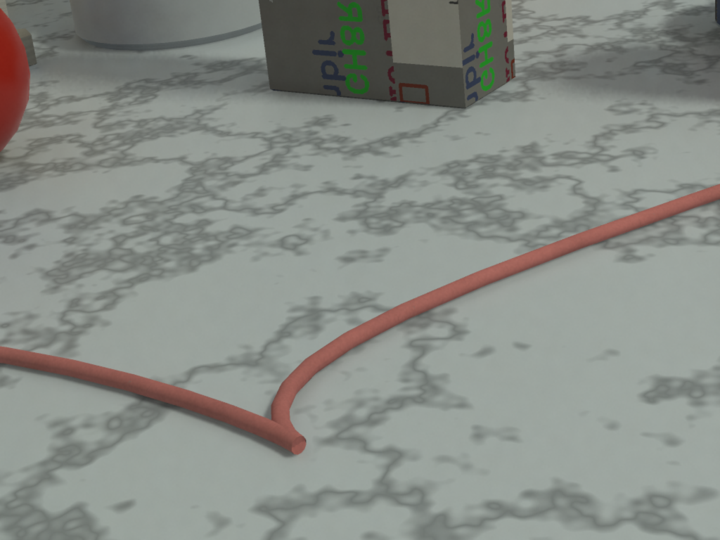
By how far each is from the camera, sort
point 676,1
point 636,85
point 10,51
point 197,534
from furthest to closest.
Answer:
point 676,1
point 636,85
point 10,51
point 197,534

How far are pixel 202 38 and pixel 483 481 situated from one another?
0.392 m

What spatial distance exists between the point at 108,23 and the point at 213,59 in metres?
0.059

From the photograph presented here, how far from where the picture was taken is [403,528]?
10.56 inches

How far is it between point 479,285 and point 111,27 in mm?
326

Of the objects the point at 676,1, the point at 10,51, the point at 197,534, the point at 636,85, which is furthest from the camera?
the point at 676,1

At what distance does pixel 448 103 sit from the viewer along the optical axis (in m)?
0.509

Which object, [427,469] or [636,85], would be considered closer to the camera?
[427,469]

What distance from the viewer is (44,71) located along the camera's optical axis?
2.028 ft

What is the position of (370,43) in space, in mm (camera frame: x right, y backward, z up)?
(4, -518, 84)

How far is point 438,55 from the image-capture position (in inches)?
19.83

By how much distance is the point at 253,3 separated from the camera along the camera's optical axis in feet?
2.095

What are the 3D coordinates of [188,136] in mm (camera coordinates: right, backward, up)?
(-63, -510, 49)

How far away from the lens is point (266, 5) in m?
0.538

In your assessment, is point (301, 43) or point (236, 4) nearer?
point (301, 43)

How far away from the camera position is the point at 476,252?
38.7 cm

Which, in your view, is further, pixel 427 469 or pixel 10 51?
pixel 10 51

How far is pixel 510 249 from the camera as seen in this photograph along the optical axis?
1.266 feet

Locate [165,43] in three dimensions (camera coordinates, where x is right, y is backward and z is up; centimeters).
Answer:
(-8.8, -62.8, 10.2)

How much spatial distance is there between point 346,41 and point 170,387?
0.769 ft

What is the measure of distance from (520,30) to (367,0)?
112mm

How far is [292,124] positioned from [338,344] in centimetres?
19.1

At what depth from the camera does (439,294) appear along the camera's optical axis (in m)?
0.355
